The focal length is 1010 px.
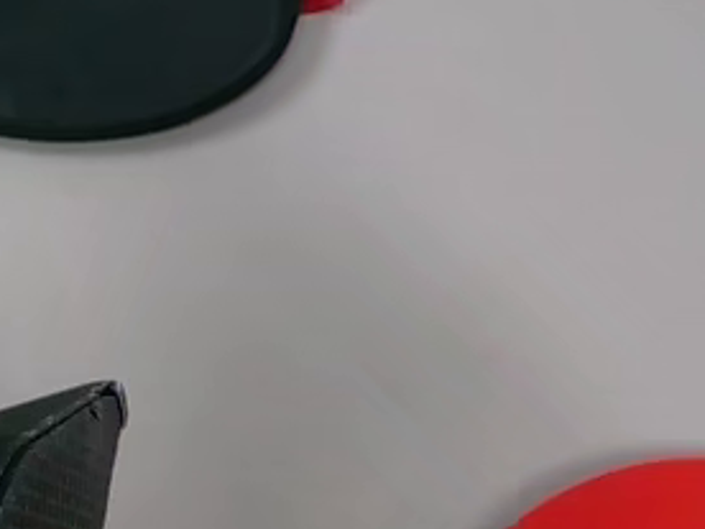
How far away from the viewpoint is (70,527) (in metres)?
0.087

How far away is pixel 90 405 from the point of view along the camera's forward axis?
0.097m

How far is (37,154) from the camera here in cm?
30.5

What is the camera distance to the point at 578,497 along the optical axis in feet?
0.811
